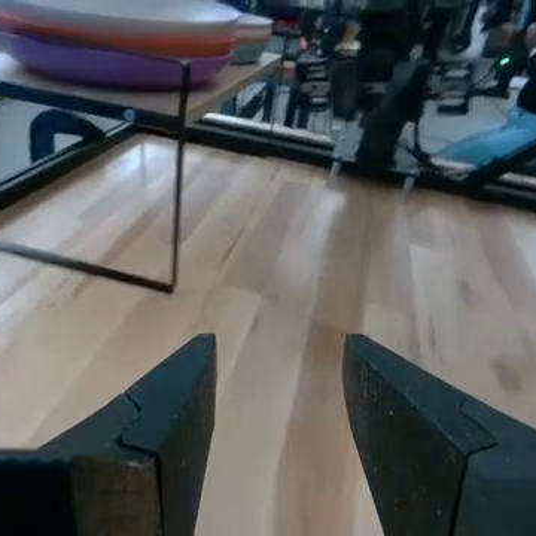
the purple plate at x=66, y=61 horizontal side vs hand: left
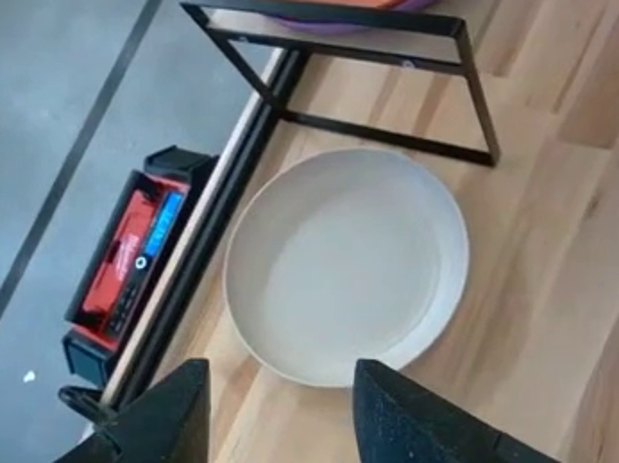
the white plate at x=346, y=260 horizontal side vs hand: right
